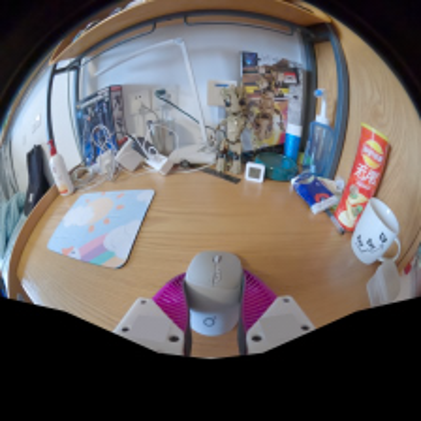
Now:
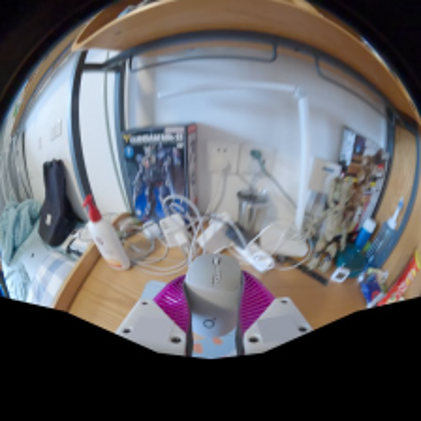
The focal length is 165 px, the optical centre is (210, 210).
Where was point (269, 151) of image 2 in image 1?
[172, 88]
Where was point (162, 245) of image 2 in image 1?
[98, 174]
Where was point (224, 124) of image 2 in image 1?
[138, 80]
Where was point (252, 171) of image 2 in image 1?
[160, 105]
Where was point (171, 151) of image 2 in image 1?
[102, 105]
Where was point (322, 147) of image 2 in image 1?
[219, 74]
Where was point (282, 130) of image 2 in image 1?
[180, 71]
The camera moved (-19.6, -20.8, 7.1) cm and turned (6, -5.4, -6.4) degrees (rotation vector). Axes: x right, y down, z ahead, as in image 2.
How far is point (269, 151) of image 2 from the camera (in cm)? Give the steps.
In image 1: (172, 88)
Lens distortion: too large to triangulate
Depth by eye ≈ 39.3 cm
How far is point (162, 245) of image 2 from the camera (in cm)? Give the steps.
In image 1: (98, 174)
Lens distortion: too large to triangulate
Depth by eye ≈ 43.9 cm
